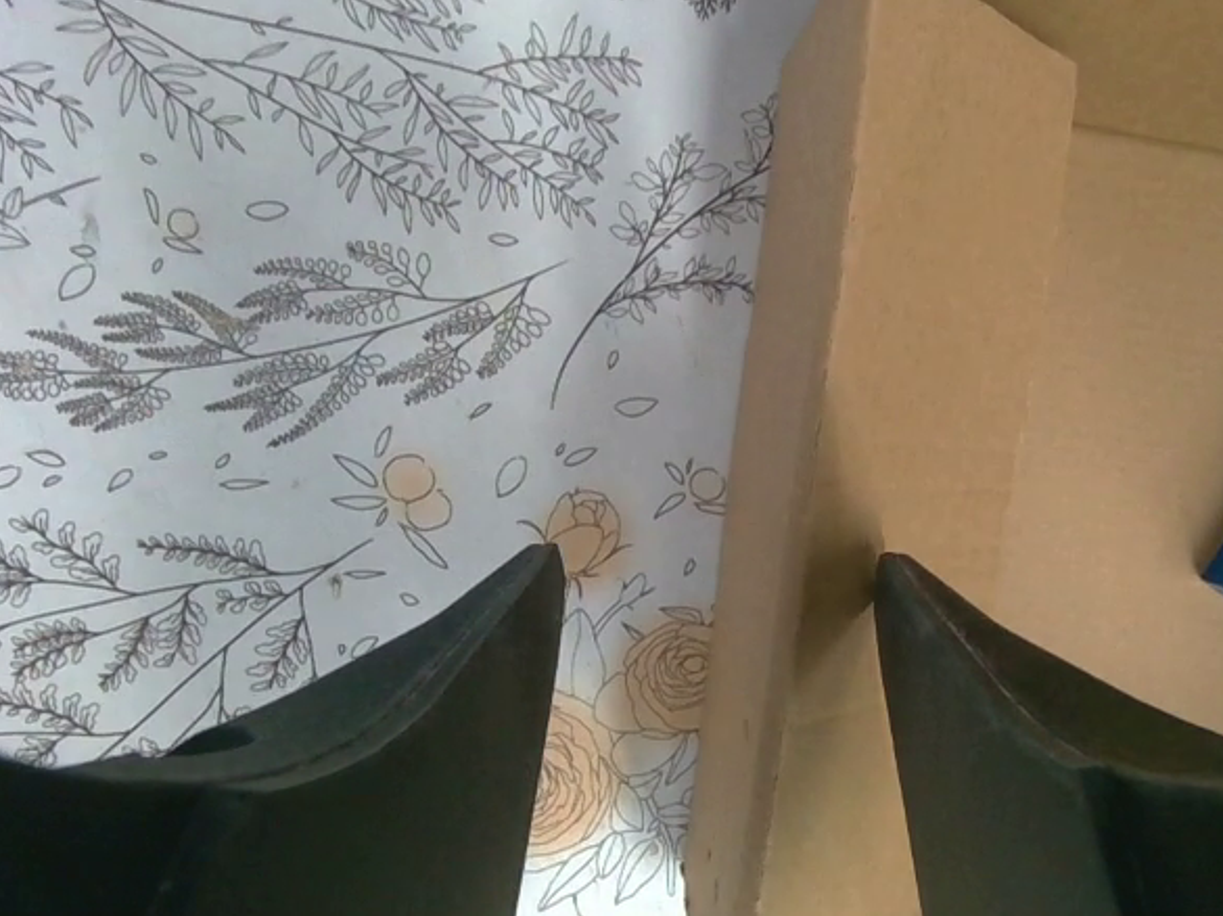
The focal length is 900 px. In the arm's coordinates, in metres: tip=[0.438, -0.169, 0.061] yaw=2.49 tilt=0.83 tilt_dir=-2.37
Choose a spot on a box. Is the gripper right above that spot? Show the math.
Box: pixel (1184, 176)
Spot straight below the gripper: (687, 524)
Error right in the picture ~ 0.117 m
Error up in the picture ~ 0.081 m
Picture right, in the arm's axes = (cos(yaw), sin(yaw)) = (cos(2.49), sin(2.49)) = (-0.795, 0.606)
Picture up, in the arm's axes = (-sin(yaw), cos(yaw)) = (-0.606, -0.795)
Move = error right * picture right + error up * picture up = 0.117 * (-0.795, 0.606) + 0.081 * (-0.606, -0.795) = (-0.142, 0.007) m
Goal = tip + move = (0.438, -0.169) + (-0.142, 0.007) = (0.296, -0.162) m
Distance to move = sqrt((-0.142)**2 + 0.007**2) = 0.142 m
Lined up (within 0.02 m)? 0.142 >= 0.02, so no
